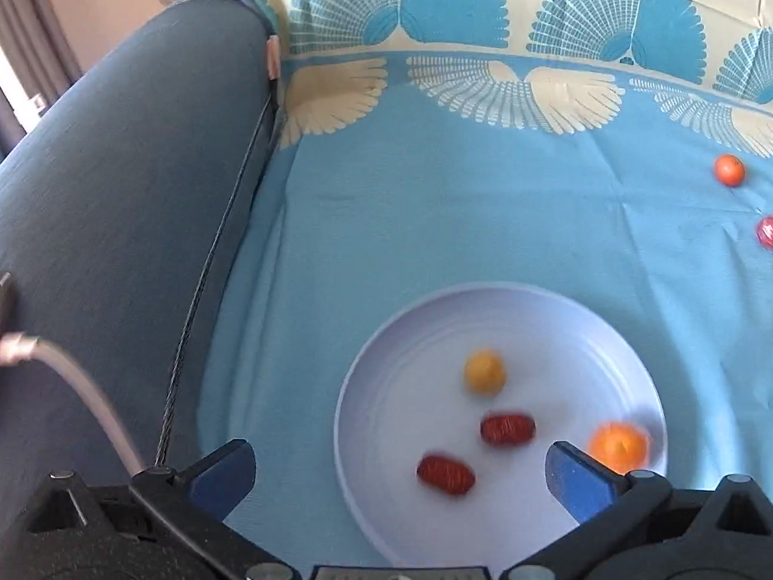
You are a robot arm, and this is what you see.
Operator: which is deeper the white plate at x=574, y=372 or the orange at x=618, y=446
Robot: It's the white plate.
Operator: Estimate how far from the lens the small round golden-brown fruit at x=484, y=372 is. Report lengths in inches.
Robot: Looks like 10.6 in.
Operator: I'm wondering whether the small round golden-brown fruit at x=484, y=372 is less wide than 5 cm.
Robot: yes
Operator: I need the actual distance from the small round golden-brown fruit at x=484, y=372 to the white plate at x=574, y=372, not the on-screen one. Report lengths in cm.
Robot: Best guess: 6.2 cm.
